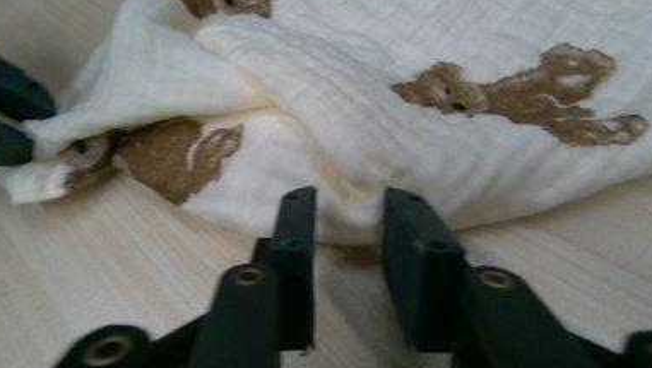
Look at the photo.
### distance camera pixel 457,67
The depth is 0.150 m.

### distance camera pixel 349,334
The depth is 0.106 m.

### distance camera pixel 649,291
The depth is 0.103 m.

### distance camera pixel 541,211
The depth is 0.117 m.

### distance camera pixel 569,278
The depth is 0.106 m.

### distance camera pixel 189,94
The depth is 0.111 m.

